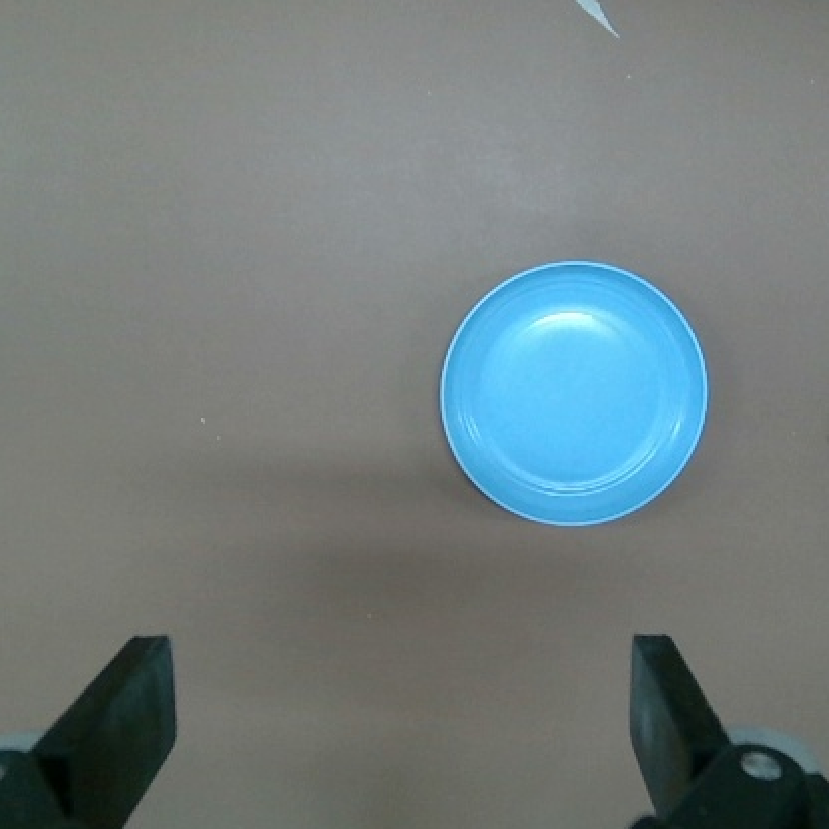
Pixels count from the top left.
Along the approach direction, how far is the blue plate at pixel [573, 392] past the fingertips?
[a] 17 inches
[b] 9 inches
a
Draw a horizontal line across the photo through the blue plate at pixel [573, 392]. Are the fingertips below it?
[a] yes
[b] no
a
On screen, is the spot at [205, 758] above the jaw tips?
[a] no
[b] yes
a
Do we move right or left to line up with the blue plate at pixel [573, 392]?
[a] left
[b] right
b
